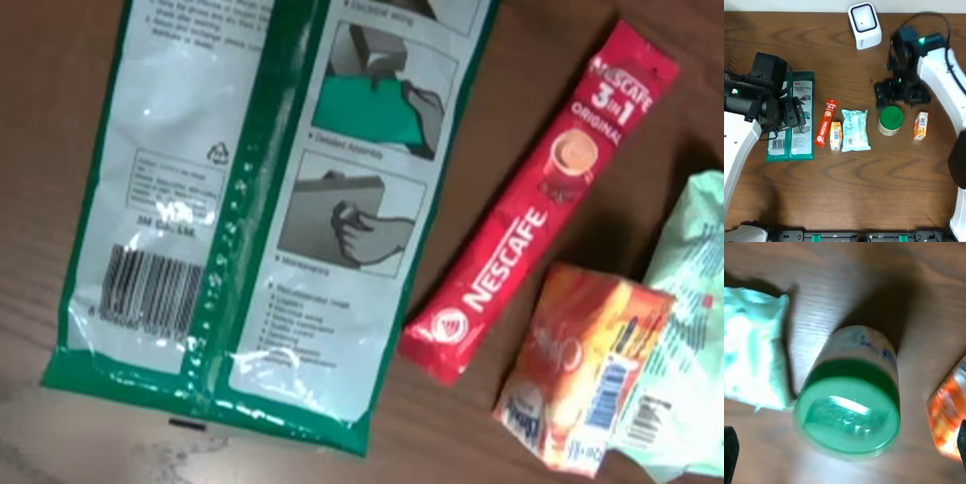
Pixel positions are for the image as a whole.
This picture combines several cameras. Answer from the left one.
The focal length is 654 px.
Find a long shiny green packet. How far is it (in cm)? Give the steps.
Location: (260, 177)
Edges: (98, 135), (435, 207)
Size in the image = √((435 − 98)² + (207 − 135)²) = 345 px
Actual size ≈ 13.1 cm
Distance = focal length × actual size / size in the image = 654 × 13.1 / 345 = 24.8 cm
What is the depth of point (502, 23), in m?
0.25
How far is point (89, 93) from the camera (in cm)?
25.1
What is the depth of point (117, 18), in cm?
24.5
